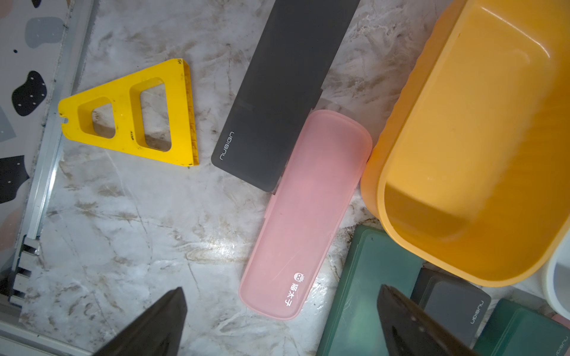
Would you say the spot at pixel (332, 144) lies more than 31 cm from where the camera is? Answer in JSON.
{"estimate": false}
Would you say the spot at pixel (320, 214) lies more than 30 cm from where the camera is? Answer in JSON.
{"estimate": false}
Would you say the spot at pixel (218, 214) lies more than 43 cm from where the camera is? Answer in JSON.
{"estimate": false}
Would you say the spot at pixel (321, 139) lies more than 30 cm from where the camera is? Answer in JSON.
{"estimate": false}
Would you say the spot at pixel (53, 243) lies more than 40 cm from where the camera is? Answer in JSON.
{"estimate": false}
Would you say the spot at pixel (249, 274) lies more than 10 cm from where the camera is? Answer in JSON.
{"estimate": true}
